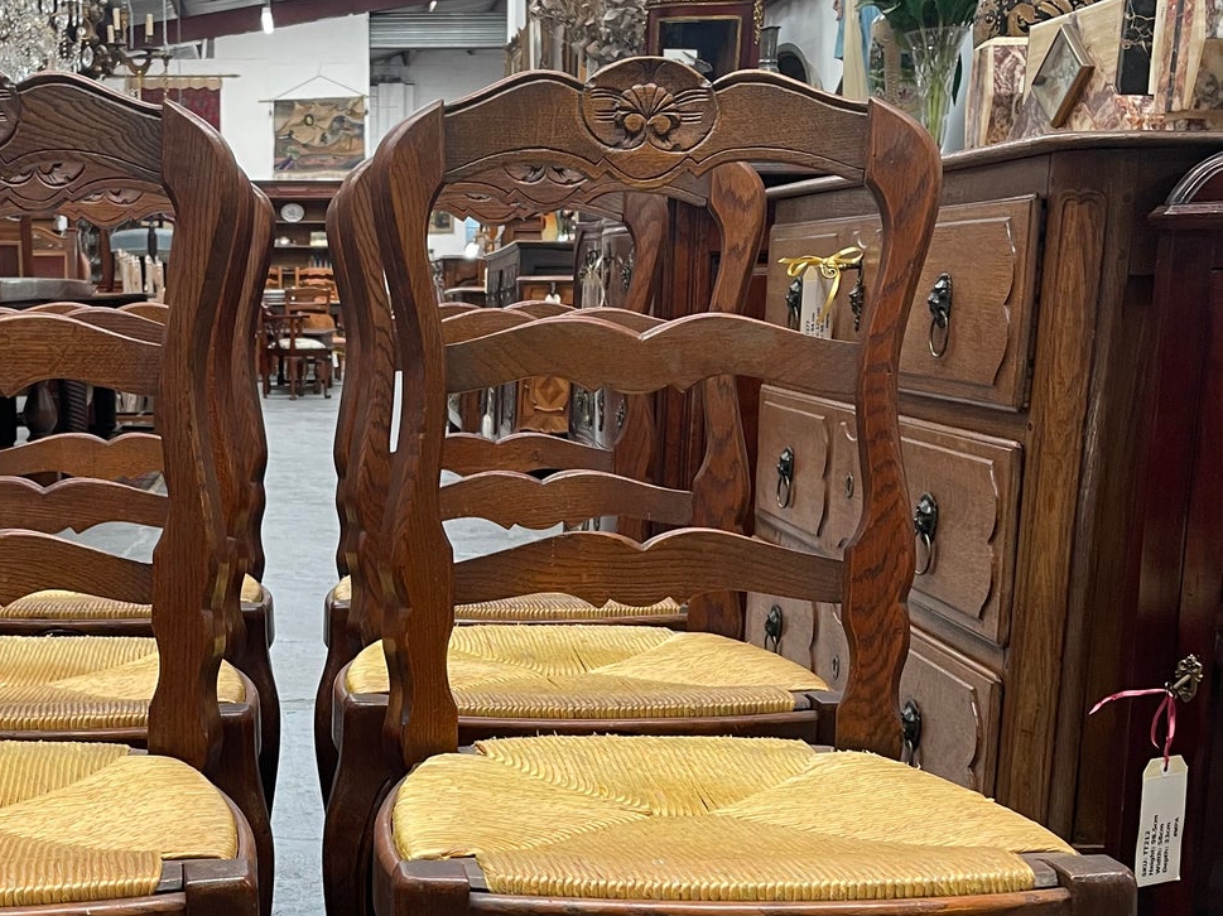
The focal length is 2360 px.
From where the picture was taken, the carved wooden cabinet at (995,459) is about 239.8 cm away.
